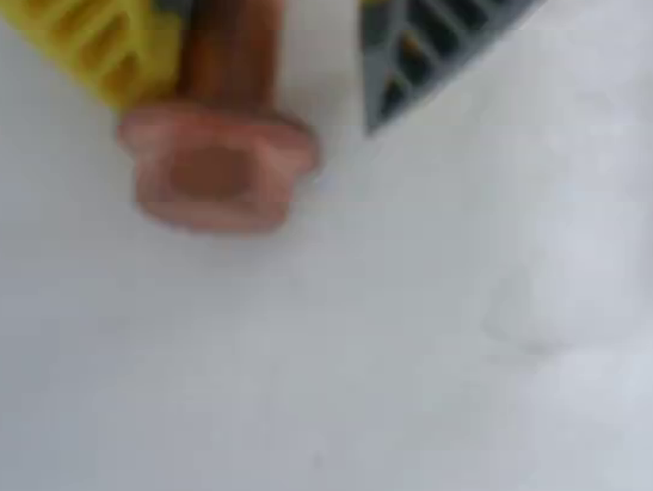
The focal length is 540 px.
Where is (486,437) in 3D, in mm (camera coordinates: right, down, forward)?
(40, 48, 137)

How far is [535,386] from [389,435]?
3.8cm

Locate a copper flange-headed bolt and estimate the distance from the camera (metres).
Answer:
[217,167], 0.107 metres

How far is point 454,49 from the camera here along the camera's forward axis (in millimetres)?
87

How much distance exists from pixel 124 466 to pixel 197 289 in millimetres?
50

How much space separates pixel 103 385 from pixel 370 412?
0.225 feet

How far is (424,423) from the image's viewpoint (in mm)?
138

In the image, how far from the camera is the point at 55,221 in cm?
13.8

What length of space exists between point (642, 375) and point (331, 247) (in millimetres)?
83

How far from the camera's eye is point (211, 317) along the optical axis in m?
0.14

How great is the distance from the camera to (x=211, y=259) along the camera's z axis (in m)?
0.14

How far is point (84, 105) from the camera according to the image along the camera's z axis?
5.32 inches

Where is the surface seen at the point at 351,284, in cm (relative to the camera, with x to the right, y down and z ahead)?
(0.6, 1.0, 13.5)

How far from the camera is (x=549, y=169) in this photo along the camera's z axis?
0.428ft

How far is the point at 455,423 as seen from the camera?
0.14 metres
